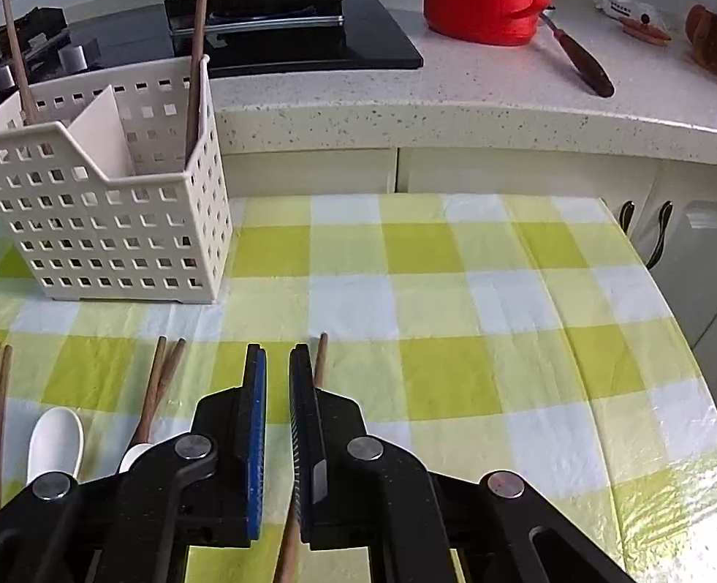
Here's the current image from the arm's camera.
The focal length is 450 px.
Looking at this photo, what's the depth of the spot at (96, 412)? The depth is 0.232m.
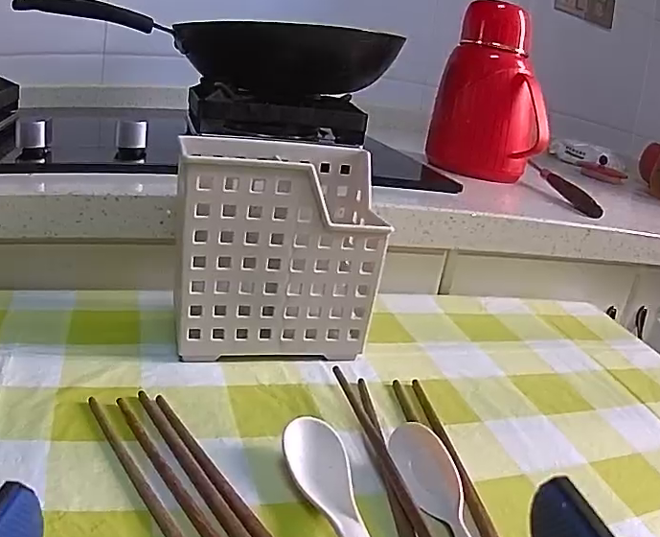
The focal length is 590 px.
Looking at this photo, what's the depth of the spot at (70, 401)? The depth is 0.342m.
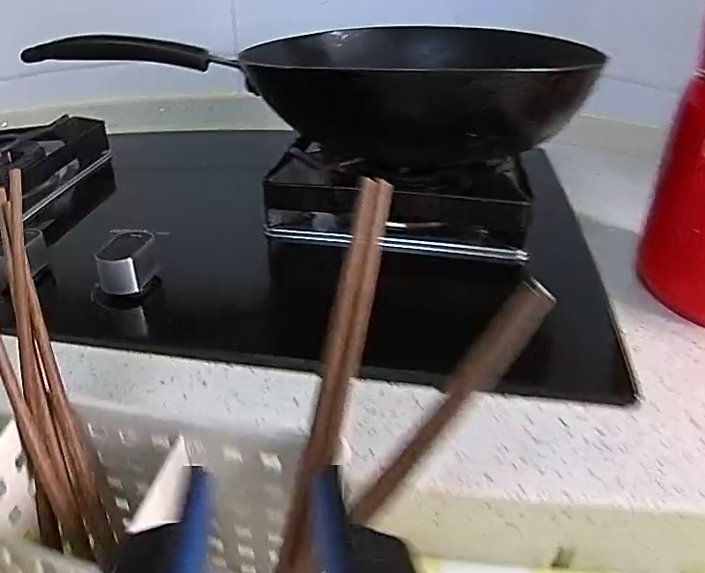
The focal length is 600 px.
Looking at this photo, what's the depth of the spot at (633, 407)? The depth is 0.321m.
